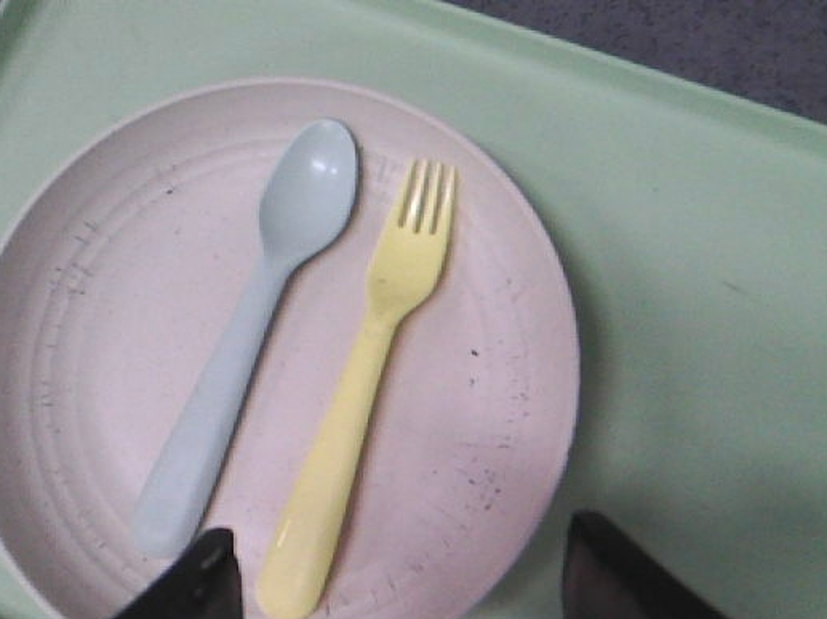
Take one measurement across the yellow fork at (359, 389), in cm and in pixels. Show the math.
Actual span ≈ 15.9 cm
Endpoints: (276, 617), (442, 167)
Apparent span = √((442 - 276)² + (617 - 167)²) = 480 px
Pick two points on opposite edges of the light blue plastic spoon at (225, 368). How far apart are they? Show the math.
Actual span ≈ 15.8 cm
Endpoints: (138, 548), (344, 127)
Apparent span = √((344 - 138)² + (548 - 127)²) = 469 px
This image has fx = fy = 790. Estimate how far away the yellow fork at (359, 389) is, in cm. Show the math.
Depth = focal length · actual span / apparent span = 790 · 15.9 / 480 = 26.2 cm
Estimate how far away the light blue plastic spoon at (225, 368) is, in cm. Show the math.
Depth = focal length · actual span / apparent span = 790 · 15.8 / 469 = 26.6 cm
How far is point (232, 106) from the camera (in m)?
0.281
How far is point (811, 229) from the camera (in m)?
0.278
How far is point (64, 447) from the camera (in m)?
0.265
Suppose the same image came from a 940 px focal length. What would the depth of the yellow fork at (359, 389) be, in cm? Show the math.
Depth = focal length · actual span / apparent span = 940 · 15.9 / 480 = 31.1 cm
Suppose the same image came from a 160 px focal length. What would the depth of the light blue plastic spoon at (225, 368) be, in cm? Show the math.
Depth = focal length · actual span / apparent span = 160 · 15.8 / 469 = 5.4 cm
